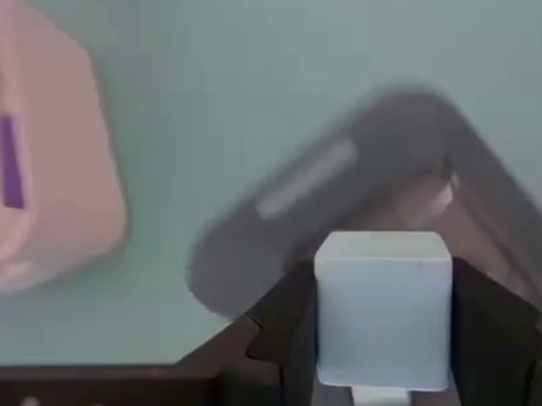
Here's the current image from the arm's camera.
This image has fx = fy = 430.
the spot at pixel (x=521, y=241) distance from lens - 21 cm.
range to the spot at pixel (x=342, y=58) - 27 cm.
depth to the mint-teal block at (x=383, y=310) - 9 cm.
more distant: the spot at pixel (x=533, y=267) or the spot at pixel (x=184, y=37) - The spot at pixel (x=184, y=37).
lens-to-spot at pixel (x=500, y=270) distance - 21 cm.
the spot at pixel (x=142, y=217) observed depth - 32 cm.
